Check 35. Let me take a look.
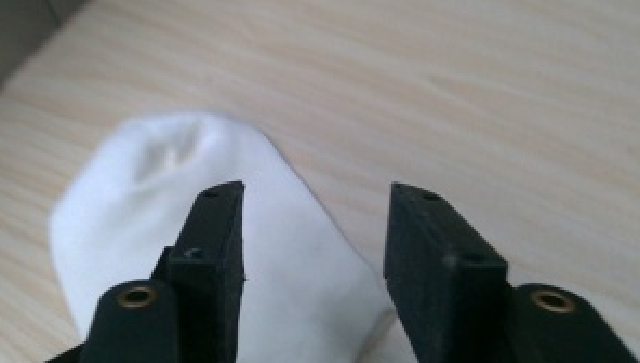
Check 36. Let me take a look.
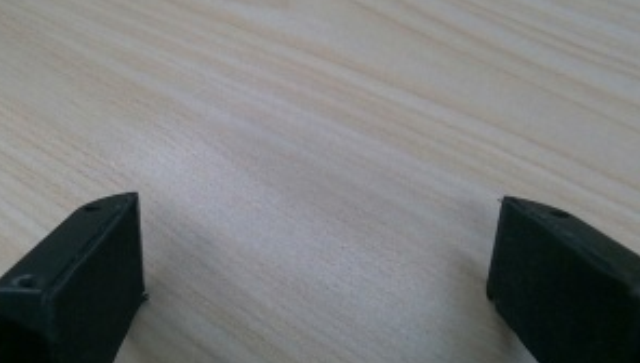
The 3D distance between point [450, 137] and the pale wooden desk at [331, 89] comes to 3.5 cm.
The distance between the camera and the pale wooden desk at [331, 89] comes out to 13.4 cm.
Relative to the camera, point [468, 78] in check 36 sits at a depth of 14.1 cm.
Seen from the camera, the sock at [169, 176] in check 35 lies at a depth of 14.6 cm.
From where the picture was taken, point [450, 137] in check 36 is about 13.0 cm away.
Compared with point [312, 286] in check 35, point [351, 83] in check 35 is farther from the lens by 3.9 cm.
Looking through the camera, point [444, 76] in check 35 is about 18.7 cm away.
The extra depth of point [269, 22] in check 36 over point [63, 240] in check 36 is 8.0 cm.
